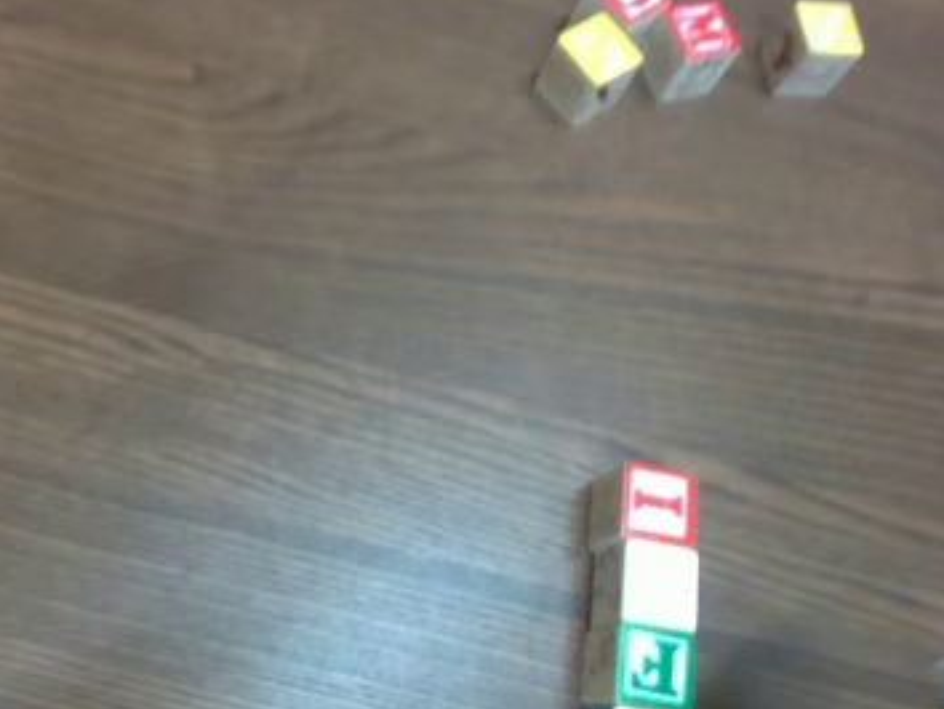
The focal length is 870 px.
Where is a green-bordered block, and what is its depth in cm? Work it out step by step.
Pixel: (657, 654)
Opposite edges: (653, 708), (663, 629)
Span in pixels = sqrt((663 - 653)**2 + (708 - 629)**2) = 80 px
True span ~ 2.8 cm
Distance from the camera = focal length * true span / span in pixels = 870 * 2.8 / 80 = 30.4 cm
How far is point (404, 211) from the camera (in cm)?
37.8
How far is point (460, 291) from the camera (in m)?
0.371
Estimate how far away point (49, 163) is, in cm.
35.6
